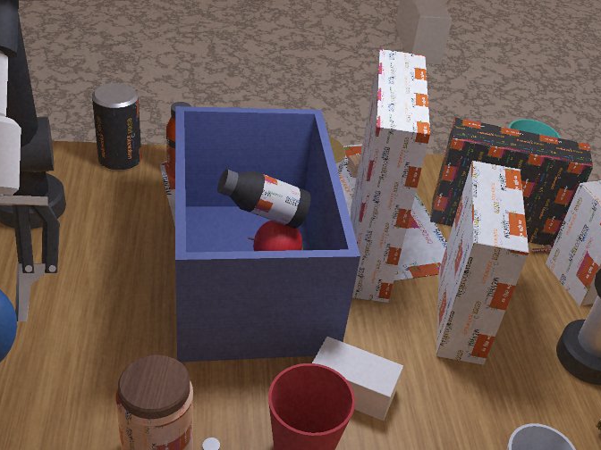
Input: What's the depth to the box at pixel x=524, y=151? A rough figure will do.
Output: The depth is 104 centimetres.
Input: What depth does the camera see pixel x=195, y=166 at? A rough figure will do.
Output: It's about 107 centimetres away.
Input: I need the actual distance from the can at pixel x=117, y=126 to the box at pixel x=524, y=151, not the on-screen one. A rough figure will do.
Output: About 59 centimetres.
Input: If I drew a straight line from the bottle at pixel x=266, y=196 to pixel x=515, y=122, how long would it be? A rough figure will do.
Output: The distance is about 56 centimetres.
